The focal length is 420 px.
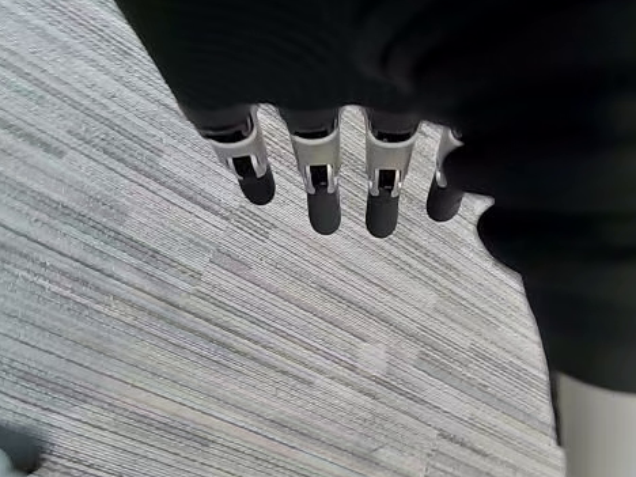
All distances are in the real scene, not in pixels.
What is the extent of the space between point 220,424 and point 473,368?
0.403m

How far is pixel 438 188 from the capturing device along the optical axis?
152 mm

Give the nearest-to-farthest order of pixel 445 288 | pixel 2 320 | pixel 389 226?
pixel 389 226 → pixel 2 320 → pixel 445 288

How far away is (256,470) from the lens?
0.518 metres

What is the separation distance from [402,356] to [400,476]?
17.6 centimetres

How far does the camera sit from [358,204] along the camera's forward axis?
0.643 m

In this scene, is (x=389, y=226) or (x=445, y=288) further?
(x=445, y=288)

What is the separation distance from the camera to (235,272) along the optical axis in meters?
0.562

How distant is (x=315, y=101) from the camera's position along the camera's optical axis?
0.077 metres

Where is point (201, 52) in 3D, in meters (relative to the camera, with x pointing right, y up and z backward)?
(-0.017, 0.028, -0.072)

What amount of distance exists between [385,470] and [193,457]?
0.269 m

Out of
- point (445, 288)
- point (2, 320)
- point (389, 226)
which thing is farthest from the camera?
point (445, 288)

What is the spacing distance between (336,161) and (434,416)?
0.578 m

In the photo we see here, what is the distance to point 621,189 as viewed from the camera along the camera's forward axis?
42mm

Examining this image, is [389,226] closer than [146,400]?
Yes

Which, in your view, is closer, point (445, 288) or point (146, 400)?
point (146, 400)

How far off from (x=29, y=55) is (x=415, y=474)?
72.9 cm

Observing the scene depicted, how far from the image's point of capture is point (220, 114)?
0.329 ft

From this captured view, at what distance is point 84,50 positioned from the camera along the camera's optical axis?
0.564 meters

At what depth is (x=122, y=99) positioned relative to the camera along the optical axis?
564mm

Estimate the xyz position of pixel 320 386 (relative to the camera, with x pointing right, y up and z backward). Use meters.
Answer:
(0.002, -0.206, -0.568)

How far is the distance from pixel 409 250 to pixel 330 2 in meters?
0.620

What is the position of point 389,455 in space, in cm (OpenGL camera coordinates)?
(10.4, -32.0, -58.1)
